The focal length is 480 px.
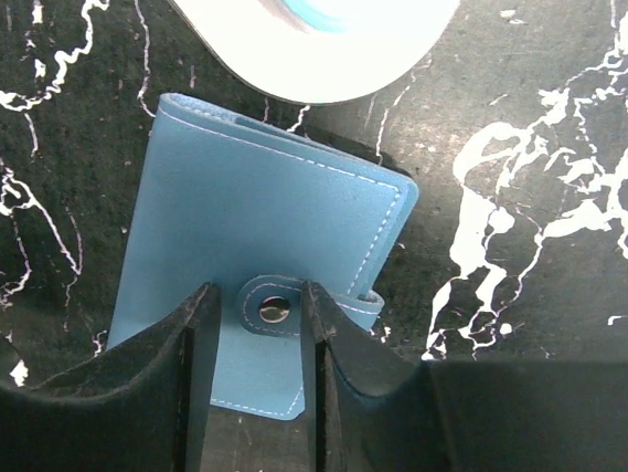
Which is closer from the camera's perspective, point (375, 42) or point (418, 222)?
point (375, 42)

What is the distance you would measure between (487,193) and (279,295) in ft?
0.23

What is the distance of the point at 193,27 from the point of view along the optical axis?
0.13 metres

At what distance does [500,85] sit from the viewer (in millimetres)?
133

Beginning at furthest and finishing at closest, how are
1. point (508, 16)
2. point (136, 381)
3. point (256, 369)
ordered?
point (256, 369), point (508, 16), point (136, 381)

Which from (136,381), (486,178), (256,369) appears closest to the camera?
(136,381)

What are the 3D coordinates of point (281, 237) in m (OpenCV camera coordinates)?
(-0.010, 0.000, 0.142)

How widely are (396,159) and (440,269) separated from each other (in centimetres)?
4.2

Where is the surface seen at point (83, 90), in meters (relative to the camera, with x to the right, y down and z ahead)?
(-0.067, -0.042, 0.134)

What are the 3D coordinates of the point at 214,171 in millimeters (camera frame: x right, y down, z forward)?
(-28, -18, 133)

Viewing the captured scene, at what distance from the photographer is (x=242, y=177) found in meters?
0.13

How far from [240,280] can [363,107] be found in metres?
0.06

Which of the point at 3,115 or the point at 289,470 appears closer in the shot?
the point at 3,115

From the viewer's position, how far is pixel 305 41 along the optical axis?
0.409 ft

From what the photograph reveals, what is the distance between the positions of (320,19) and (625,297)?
13.5 cm

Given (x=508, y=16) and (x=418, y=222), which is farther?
(x=418, y=222)

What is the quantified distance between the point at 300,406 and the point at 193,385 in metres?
0.09

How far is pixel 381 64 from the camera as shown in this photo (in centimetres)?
12.7

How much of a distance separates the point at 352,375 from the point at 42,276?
0.14 m

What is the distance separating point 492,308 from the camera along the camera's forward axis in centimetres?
16.8

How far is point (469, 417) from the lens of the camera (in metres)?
0.03

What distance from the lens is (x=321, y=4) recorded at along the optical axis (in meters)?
0.11

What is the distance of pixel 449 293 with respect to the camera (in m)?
0.17
